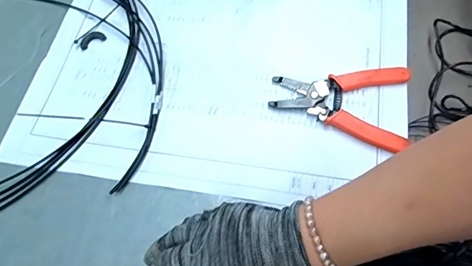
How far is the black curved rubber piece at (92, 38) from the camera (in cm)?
47.3
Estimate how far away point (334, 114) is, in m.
0.414
